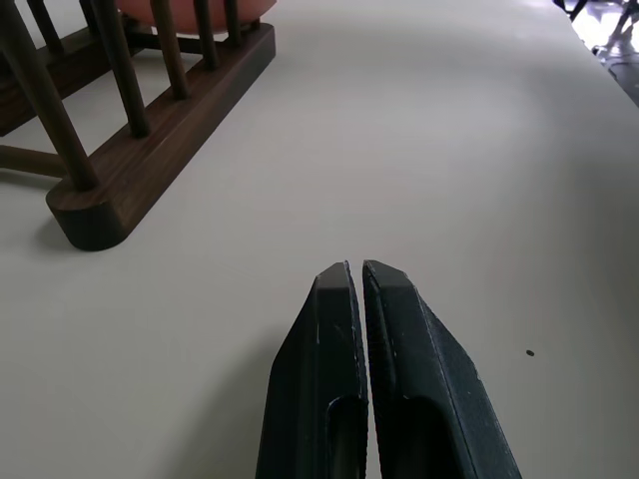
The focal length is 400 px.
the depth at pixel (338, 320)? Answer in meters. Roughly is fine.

0.07 meters

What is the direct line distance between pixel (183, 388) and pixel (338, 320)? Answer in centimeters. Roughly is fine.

6 centimeters

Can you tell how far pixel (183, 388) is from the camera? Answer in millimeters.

110 millimeters

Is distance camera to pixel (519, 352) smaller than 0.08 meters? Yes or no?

no

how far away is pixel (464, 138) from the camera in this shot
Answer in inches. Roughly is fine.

8 inches

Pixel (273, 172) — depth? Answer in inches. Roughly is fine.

7 inches

